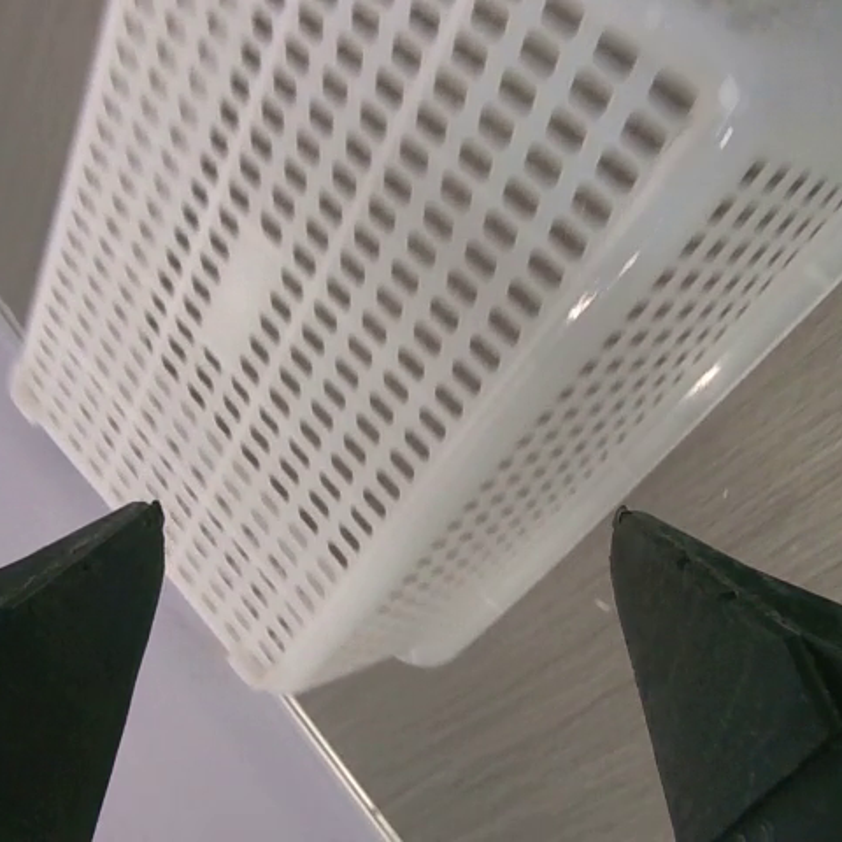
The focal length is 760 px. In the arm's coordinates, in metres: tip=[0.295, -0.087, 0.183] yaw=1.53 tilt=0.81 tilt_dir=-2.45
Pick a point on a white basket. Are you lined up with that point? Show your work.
White basket: at (456, 227)
Spot straight below the gripper: (553, 418)
Gap right in the picture ≈ -0.021 m
Gap up in the picture ≈ 0.052 m
Picture right, in the arm's axes = (cos(yaw), sin(yaw)) = (cos(1.53), sin(1.53)) = (0.041, 0.999)
Picture up, in the arm's axes = (-sin(yaw), cos(yaw)) = (-0.999, 0.041)
Move = gap right × picture right + gap up × picture up = -0.021 × (0.041, 0.999) + 0.052 × (-0.999, 0.041) = (-0.053, -0.019) m
Goal = tip + move = (0.295, -0.087) + (-0.053, -0.019) = (0.242, -0.106) m
Distance to move = √((-0.053)² + (-0.019)²) = 0.056 m
Lined up (within 0.02 m)? 0.056 ≥ 0.02, so no
